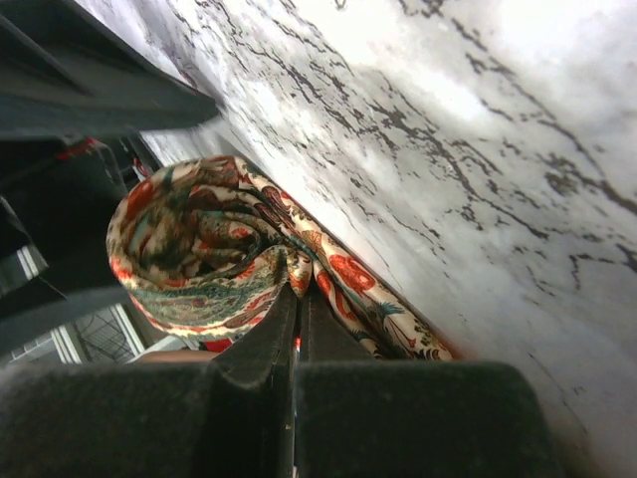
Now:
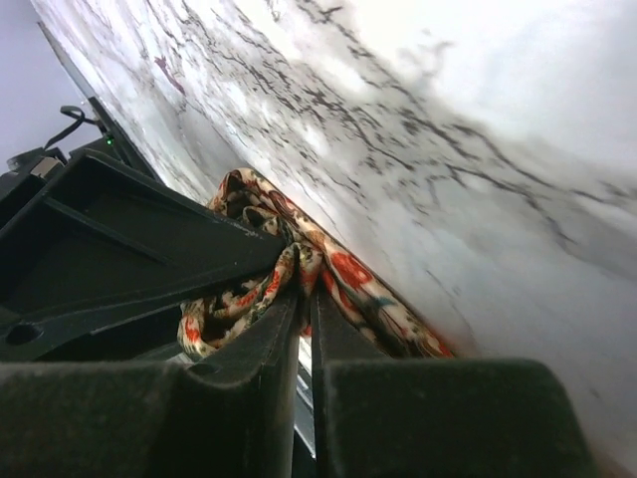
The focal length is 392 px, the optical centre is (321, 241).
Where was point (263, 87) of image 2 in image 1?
[305, 93]
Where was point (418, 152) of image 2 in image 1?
[563, 219]
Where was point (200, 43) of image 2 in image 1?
[221, 31]
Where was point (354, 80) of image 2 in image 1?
[466, 103]
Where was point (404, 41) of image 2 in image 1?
[593, 55]
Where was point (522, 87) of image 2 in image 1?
out of view
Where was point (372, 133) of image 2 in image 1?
[481, 179]
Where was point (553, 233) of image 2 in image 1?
out of view
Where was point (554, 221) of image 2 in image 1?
out of view
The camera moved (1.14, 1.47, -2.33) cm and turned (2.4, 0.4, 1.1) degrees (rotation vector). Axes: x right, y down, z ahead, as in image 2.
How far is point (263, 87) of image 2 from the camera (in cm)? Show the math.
Match in image 1: (305, 93)
Lens distortion: small
With the camera's turn undone = (305, 93) rotated by (-2.4, -0.4, -1.1) degrees = (300, 112)
Disparity in x = 300 − 263 = 37 px
Pixels from centre = 300 − 321 = -21 px
Depth = (focal length × move right − pixels from centre × move ahead) ÷ disparity = (392 × 1.14 − (-21) × (-2.33)) ÷ 37 = (446.88 − 48.93) ÷ 37 = 397.95 ÷ 37 = 10.8 cm
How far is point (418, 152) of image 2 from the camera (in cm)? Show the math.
Match in image 1: (563, 219)
Lens distortion: small
With the camera's turn undone = (563, 219) rotated by (-2.4, -0.4, -1.1) degrees = (559, 231)
Disparity in x = 559 − 418 = 141 px
Pixels from centre = 559 − 321 = 238 px
Depth = (focal length × move right − pixels from centre × move ahead) ÷ disparity = (392 × 1.14 − 238 × (-2.33)) ÷ 141 = (446.88 − (-554.54)) ÷ 141 = 1001.42 ÷ 141 = 7.1 cm
